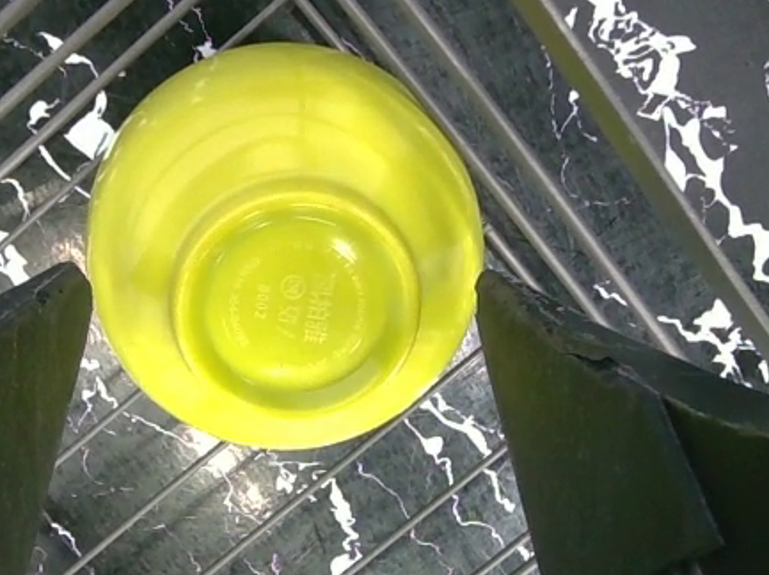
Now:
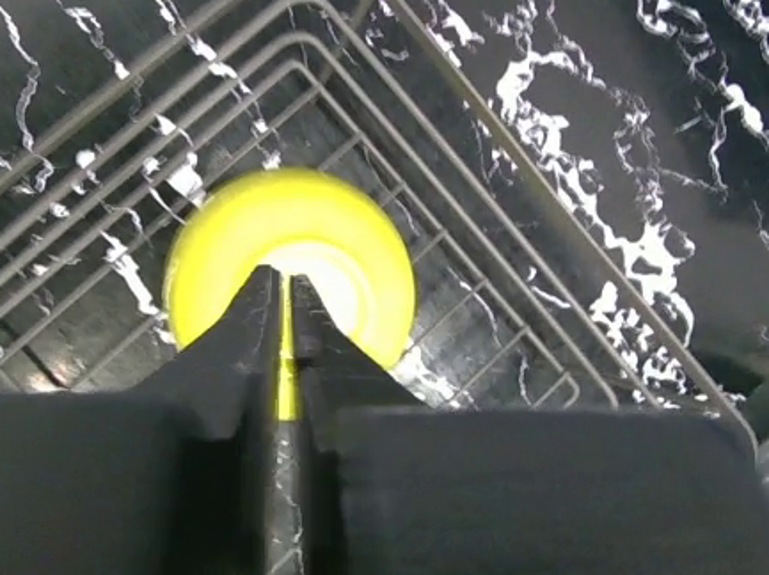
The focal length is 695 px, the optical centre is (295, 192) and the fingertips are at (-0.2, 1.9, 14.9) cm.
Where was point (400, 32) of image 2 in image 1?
out of view
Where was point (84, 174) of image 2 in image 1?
out of view
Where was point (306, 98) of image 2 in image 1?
[272, 5]
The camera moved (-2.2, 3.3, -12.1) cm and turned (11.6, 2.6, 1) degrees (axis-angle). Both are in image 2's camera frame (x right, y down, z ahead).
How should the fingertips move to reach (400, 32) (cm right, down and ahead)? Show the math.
Match in image 1: out of view, so can't triangulate
Depth ~ 35.0 cm
Right of the camera = (x - centre x) * depth / focal length = (400 - 295) * 35.0 / 695 = 5.3 cm
Down from the camera = (y - centre y) * depth / focal length = (32 - 192) * 35.0 / 695 = -8.1 cm
From the fingertips = (right, down, depth) - fingertips = (5.3, -8.1, 35.0) - (-0.2, 1.9, 14.9) = (5.5, -10.0, 20.1) cm
Between the fingers? no
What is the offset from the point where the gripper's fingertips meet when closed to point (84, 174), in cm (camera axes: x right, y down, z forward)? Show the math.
Match in image 1: out of view, so can't triangulate
Depth ~ 32.9 cm
Right of the camera = (x - centre x) * depth / focal length = (84 - 295) * 32.9 / 695 = -10.0 cm
Down from the camera = (y - centre y) * depth / focal length = (174 - 192) * 32.9 / 695 = -0.9 cm
From the fingertips = (right, down, depth) - fingertips = (-10.0, -0.9, 32.9) - (-0.2, 1.9, 14.9) = (-9.8, -2.8, 18.0) cm
Between the fingers? no
